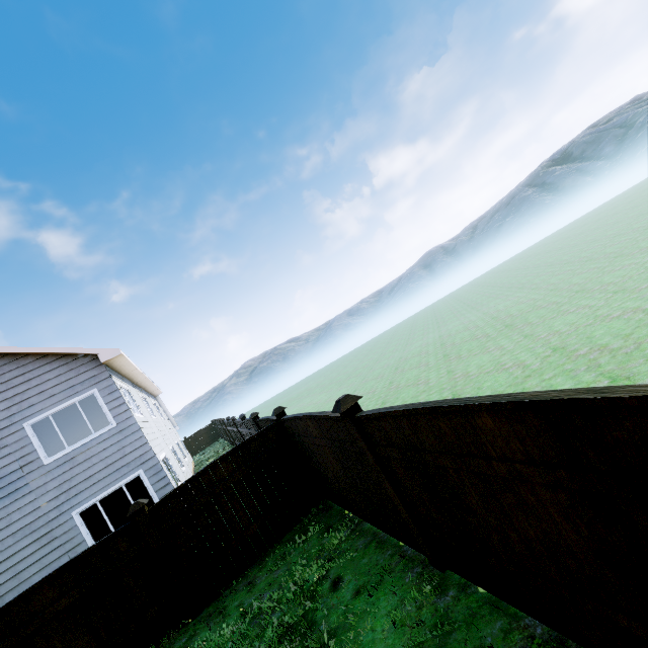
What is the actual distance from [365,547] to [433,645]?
1.88 m

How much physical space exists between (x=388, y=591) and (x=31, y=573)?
10.7 metres

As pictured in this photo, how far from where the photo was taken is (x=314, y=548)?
5598mm

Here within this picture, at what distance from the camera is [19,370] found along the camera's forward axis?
9.95 m

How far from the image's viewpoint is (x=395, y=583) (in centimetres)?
392

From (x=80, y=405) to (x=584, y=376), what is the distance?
1330cm

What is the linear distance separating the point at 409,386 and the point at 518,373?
15.2ft

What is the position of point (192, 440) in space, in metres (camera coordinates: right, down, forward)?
(-13.54, 12.08, 33.47)

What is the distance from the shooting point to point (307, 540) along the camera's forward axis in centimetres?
597

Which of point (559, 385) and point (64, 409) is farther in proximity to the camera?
point (64, 409)

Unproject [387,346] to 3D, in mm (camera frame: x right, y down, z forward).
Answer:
(5713, 2057, 29250)

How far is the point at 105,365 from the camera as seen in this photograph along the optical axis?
10984mm

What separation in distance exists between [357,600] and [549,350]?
681 centimetres

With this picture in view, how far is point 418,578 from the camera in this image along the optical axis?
3.80 m

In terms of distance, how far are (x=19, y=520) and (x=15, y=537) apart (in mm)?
393

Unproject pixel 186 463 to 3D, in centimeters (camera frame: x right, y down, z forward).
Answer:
(-830, 842, 1959)

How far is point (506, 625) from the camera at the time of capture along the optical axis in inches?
111

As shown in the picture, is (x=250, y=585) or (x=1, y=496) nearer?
(x=250, y=585)

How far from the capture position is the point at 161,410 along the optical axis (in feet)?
76.9

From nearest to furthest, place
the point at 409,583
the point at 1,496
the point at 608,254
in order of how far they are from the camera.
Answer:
1. the point at 409,583
2. the point at 1,496
3. the point at 608,254

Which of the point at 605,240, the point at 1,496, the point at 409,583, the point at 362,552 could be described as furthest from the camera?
the point at 605,240

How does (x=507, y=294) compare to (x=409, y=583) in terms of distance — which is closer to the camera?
(x=409, y=583)

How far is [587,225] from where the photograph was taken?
28.4 metres
